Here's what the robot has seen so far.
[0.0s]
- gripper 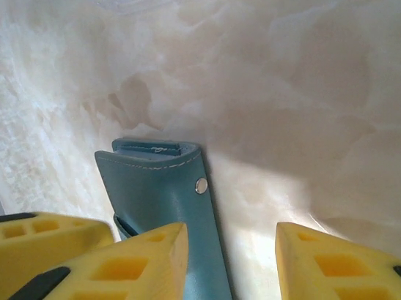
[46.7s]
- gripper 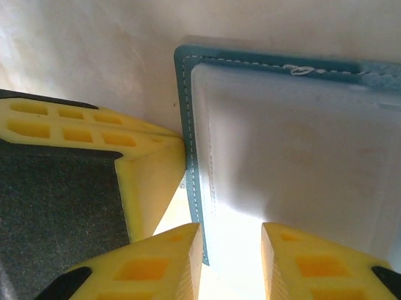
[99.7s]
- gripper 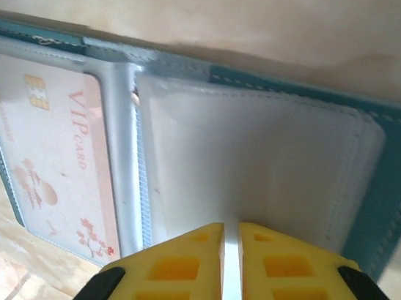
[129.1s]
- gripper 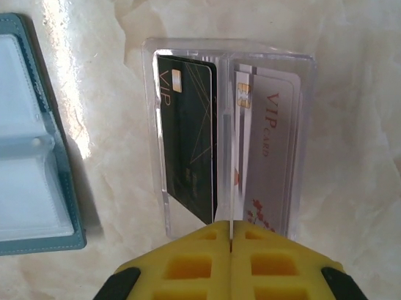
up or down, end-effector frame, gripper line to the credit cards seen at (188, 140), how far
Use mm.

up: 2

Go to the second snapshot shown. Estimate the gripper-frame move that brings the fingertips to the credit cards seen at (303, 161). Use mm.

right: 21; up: 26; forward: 4

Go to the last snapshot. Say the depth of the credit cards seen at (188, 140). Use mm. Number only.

149

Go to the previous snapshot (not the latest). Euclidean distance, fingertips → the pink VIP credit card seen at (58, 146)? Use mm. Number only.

70

